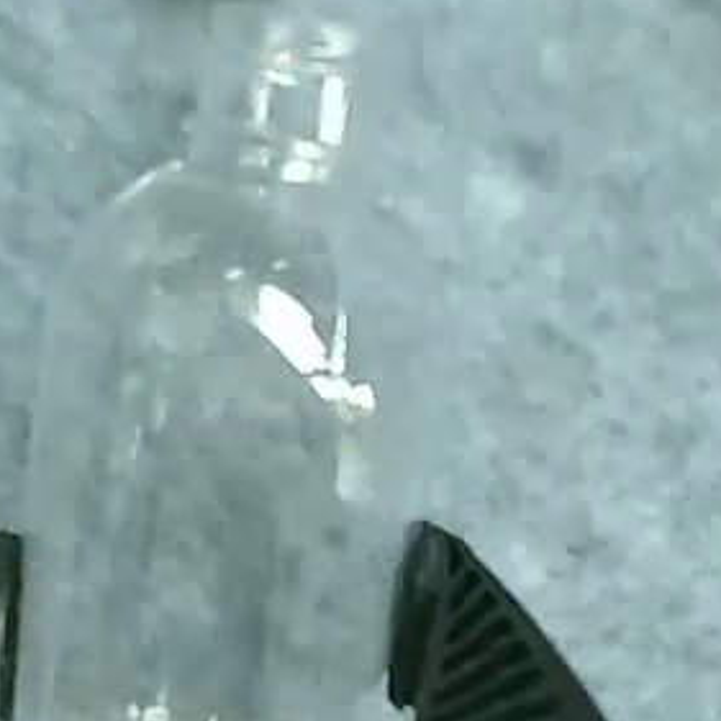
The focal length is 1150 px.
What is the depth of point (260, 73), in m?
0.130
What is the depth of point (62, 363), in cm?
13.9
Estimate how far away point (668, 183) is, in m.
0.134
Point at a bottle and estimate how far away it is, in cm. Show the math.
Location: (203, 637)
Edges: (30, 480), (355, 526)
Size in the image = √((355 - 30)² + (526 - 480)²) = 328 px
Physical size ≈ 4.1 cm
Depth = focal length · physical size / size in the image = 1150 · 4.1 / 328 = 14.4 cm
